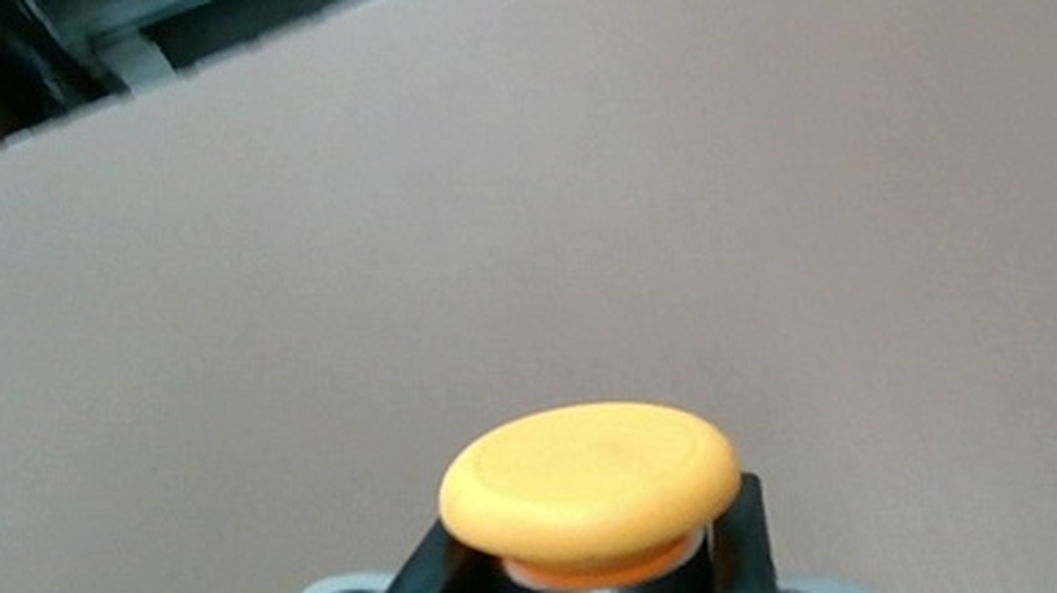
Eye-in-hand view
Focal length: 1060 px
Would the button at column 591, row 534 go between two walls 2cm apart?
no
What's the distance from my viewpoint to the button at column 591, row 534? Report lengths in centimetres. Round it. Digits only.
12
